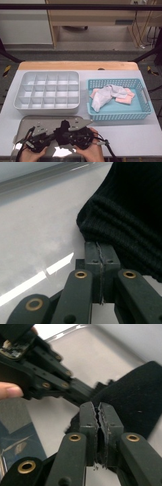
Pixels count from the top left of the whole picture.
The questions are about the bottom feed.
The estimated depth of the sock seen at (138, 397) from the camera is 4.0 inches.
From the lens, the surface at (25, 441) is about 7.1 inches away.
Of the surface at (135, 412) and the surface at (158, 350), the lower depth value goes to the surface at (135, 412).
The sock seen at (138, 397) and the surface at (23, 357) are 4.4 inches apart.
